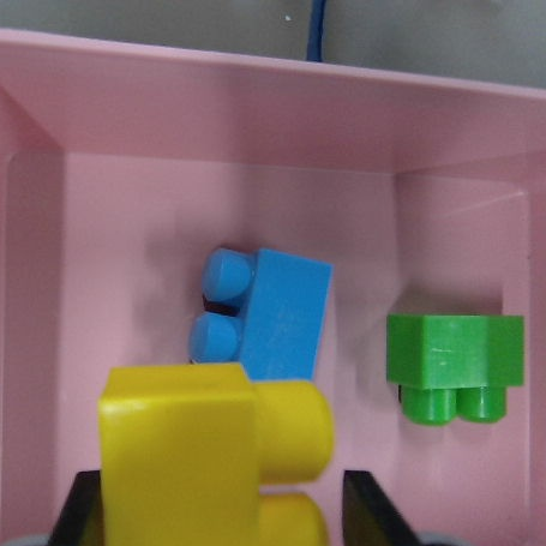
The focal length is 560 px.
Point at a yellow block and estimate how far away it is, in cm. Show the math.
Pixel: (189, 437)
Edge pixels: (102, 469), (321, 469)
Span in pixels = 321 - 102 = 219 px
Physical span ≈ 5.6 cm
Distance from the camera = focal length × physical span / span in pixels = 560 × 5.6 / 219 = 14.3 cm
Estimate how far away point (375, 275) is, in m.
0.321
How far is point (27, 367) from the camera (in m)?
0.281
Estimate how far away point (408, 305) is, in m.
0.327
